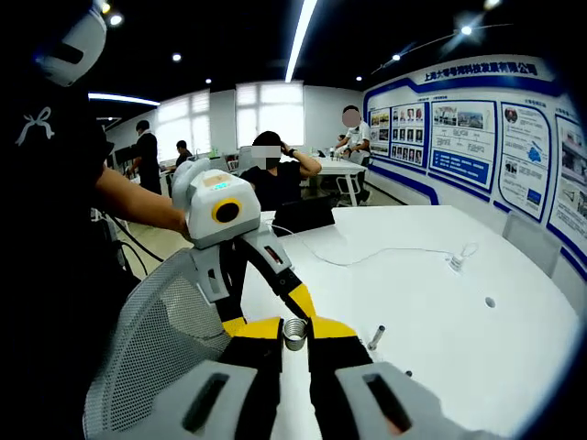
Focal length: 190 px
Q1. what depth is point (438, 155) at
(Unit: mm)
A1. 2040 millimeters

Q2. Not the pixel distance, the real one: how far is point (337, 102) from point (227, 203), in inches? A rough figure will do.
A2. 198 inches

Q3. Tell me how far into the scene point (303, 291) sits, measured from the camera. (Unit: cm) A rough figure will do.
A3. 18 centimeters

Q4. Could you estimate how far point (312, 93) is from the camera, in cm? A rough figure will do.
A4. 387 centimeters

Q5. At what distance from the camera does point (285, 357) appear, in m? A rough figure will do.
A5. 0.26 meters

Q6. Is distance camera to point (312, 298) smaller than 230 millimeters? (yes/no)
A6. no

